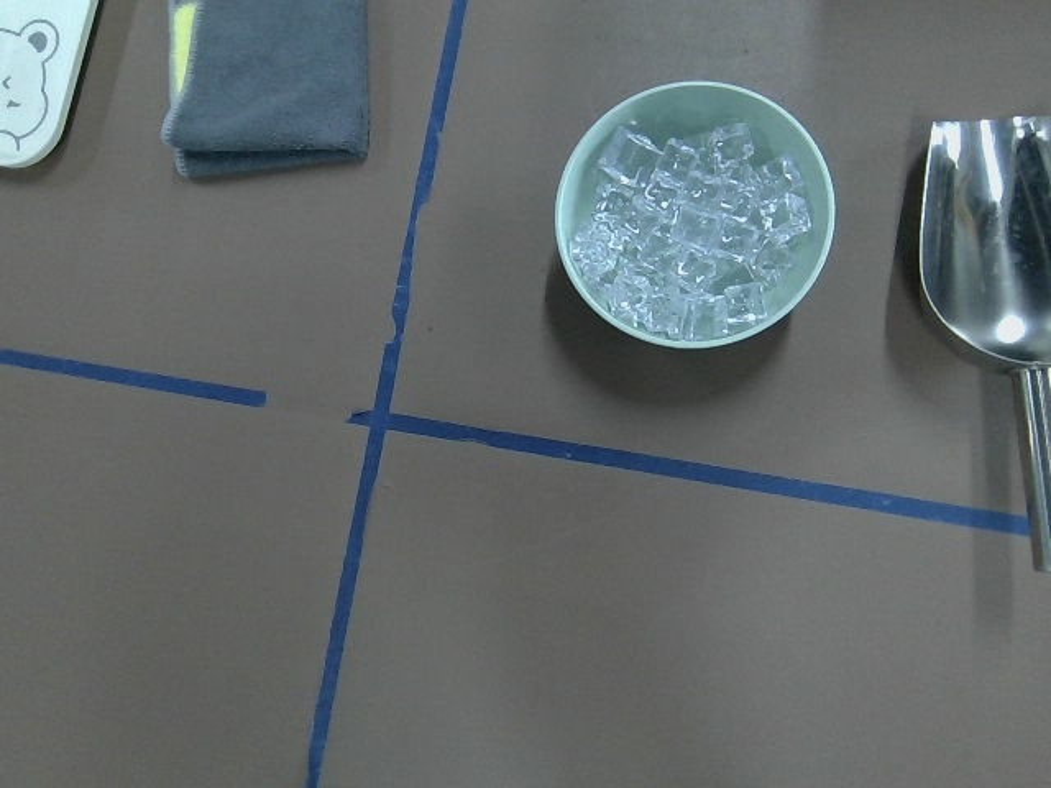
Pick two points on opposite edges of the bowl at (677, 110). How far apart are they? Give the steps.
True size ≈ 13.6 cm
Opposite edges: (555, 215), (835, 215)
Size in pixels = 835 − 555 = 280 px
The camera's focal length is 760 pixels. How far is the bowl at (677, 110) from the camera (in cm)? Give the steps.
Depth = focal length × true size / size in pixels = 760 × 13.6 / 280 = 36.9 cm
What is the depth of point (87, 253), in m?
0.482
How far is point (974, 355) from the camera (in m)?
0.366
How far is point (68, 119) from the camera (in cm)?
49.4
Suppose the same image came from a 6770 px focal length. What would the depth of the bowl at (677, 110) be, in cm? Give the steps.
Depth = focal length × true size / size in pixels = 6770 × 13.6 / 280 = 328.8 cm
